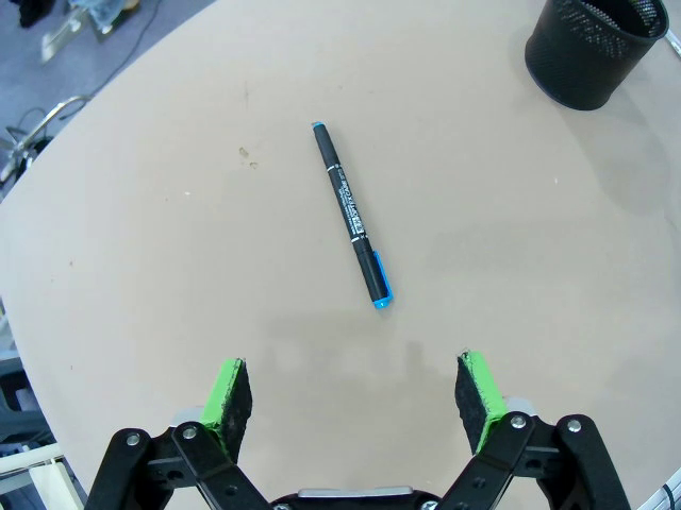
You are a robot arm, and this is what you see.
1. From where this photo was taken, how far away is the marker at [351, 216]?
24.4 cm
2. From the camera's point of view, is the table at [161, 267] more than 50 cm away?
Nope
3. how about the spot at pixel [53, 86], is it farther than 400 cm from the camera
Nope
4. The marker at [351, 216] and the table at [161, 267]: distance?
15.0 cm
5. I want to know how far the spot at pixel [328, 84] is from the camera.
26.8 cm
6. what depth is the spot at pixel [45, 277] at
29.3 cm
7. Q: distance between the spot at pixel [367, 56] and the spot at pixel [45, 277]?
35.0 cm
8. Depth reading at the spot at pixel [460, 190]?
24.6 cm
